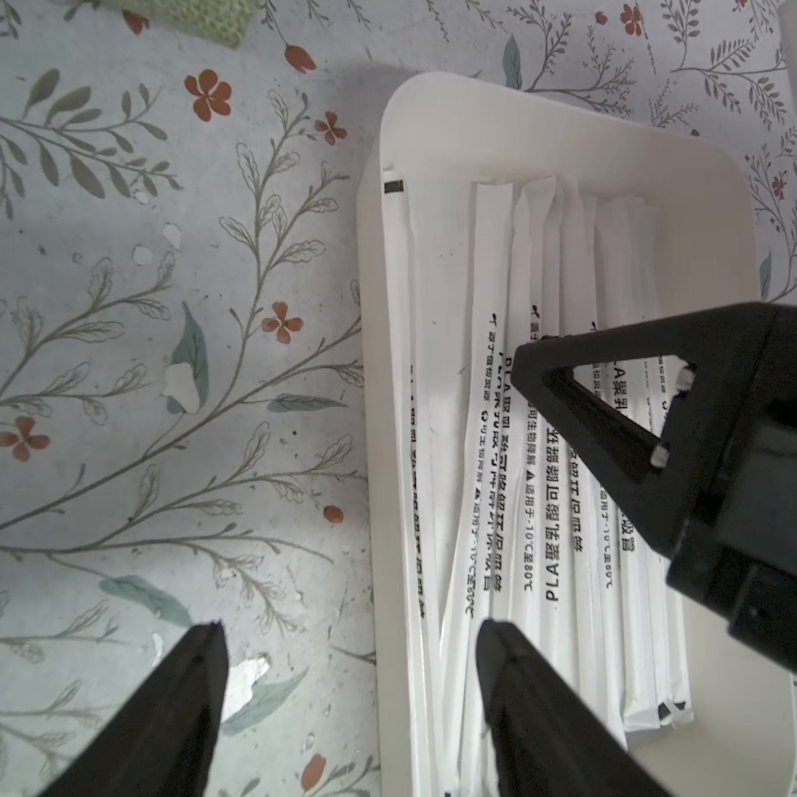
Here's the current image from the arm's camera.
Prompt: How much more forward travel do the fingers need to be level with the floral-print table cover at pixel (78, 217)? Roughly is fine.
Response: 9 centimeters

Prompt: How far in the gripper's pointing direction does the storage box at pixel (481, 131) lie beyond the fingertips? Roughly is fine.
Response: 13 centimeters

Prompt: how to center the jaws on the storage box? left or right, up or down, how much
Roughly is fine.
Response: Right by 4 centimeters, up by 10 centimeters

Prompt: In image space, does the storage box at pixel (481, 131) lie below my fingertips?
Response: No

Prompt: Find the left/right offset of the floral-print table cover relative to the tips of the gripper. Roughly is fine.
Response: Left by 9 centimeters

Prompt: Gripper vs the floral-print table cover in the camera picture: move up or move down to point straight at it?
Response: Up

